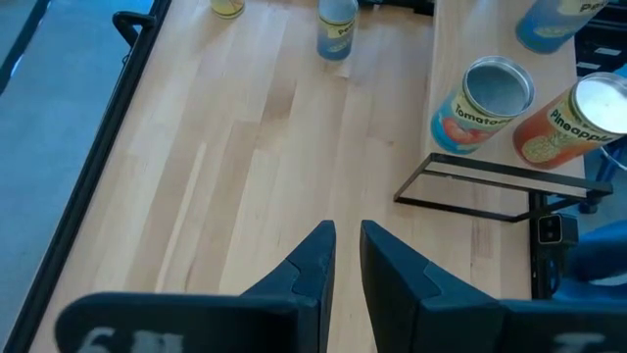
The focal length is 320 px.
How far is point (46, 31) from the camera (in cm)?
160.7
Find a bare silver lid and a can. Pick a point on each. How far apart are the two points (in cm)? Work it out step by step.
Bare silver lid: pixel (600, 97), depth ≈ 31.2 cm
Can: pixel (491, 98), depth ≈ 30.9 cm
Offset across the image ≈ 11.0 cm
Depth offset = 31.2 − 30.9 = 0.3 cm
Straight-line distance = √(offset across the image² + depth offset²) = √(11.0² + 0.3²) = 11.0 cm
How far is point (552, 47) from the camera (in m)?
0.43
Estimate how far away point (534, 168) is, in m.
0.39
